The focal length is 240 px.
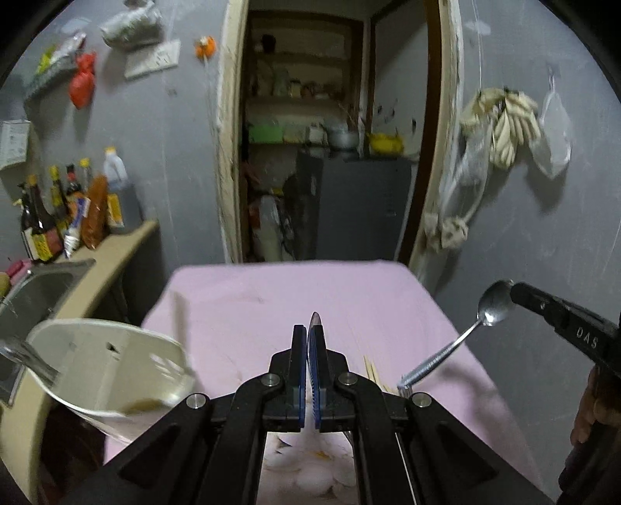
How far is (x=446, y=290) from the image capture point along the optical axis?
2.904 ft

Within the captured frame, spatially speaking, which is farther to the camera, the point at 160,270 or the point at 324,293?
the point at 160,270

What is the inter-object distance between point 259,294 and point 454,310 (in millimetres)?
833

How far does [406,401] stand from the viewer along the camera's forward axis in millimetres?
67

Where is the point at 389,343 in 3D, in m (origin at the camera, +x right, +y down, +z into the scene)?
(0.113, 0.100, 0.305)

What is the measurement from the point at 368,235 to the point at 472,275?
23.83 inches

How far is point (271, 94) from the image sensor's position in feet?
4.80

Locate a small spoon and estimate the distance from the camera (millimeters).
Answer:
(494, 305), 159 millimeters

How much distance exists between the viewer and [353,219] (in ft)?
3.76

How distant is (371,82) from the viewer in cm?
132.4

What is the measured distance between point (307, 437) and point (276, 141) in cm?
177.9

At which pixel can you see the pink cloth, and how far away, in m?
(272, 303), 0.346 m

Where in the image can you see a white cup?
(108, 364)

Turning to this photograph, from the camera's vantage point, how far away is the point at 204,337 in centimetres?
27.8

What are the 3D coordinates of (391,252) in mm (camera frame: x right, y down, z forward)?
(489, -105, 1330)

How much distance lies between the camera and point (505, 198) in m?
0.54

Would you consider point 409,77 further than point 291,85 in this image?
No

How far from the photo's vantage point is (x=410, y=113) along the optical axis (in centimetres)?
100.7

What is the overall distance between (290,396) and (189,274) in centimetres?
38.7

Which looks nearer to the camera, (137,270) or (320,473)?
(320,473)
